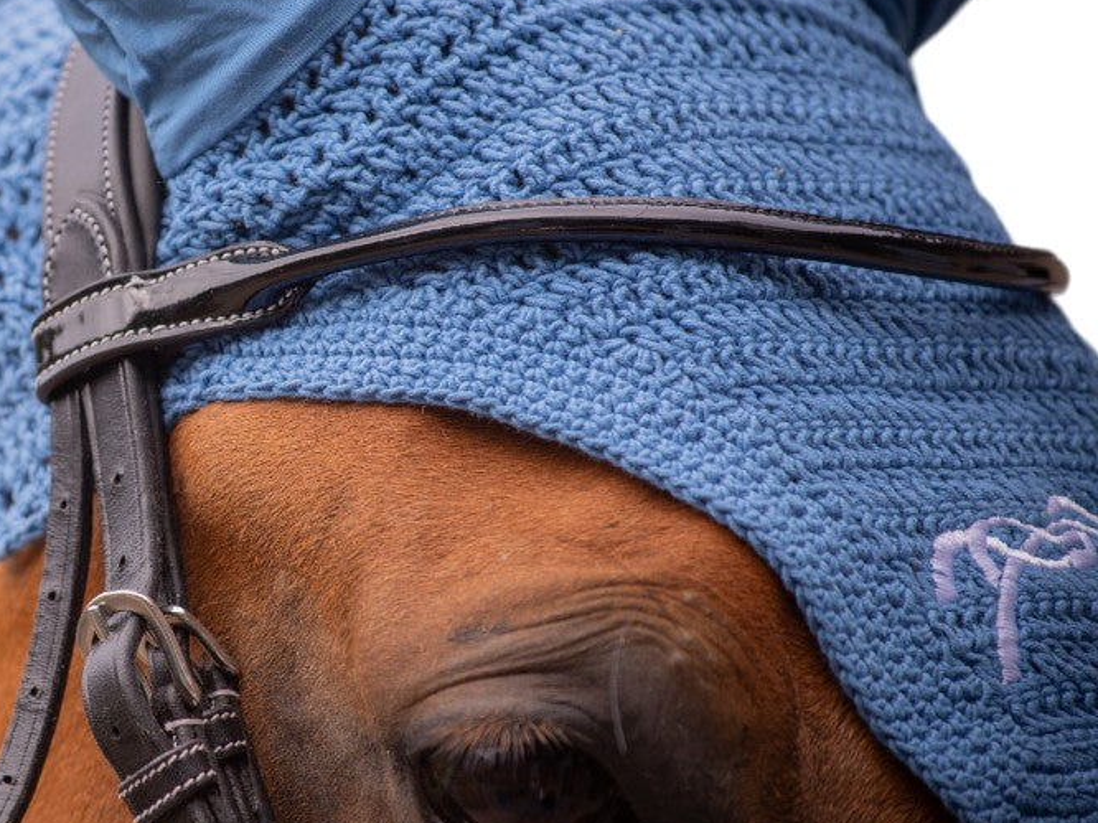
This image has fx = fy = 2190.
Operator: Find the real distance, not the image one, between the patent leather browband at (x=487, y=223) and the silver buckle at (x=155, y=634). Use meters. A rough figure will do. Use a full sentence.
Robot: The actual distance between the patent leather browband at (x=487, y=223) and the silver buckle at (x=155, y=634) is close to 0.10 meters.
Operator: Find the real distance, not the image one, between the spot at pixel (x=612, y=190) and the spot at pixel (x=432, y=421). Use meters. A rough figure will do. Use a full sentence.
Robot: The actual distance between the spot at pixel (x=612, y=190) and the spot at pixel (x=432, y=421) is close to 0.06 meters.
Operator: Find the real distance, not the image one, between the spot at pixel (x=866, y=424) and the spot at pixel (x=225, y=421). Use meters. A rough figure will do. Use a full sentence.
Robot: The actual distance between the spot at pixel (x=866, y=424) and the spot at pixel (x=225, y=421) is close to 0.13 meters.
Operator: Are the camera and the silver buckle at (x=155, y=634) separated by more than 0.2 meters? Reply YES or NO.
Robot: YES
Operator: Is the gap between the camera and the spot at pixel (x=866, y=424) smaller than 0.7 meters? Reply YES or NO.
Robot: YES
Operator: Distance of the patent leather browband from the lens in meters? A rough figure will do. Use a full sentence.
Robot: Seen from the camera, the patent leather browband lies at a depth of 0.43 meters.
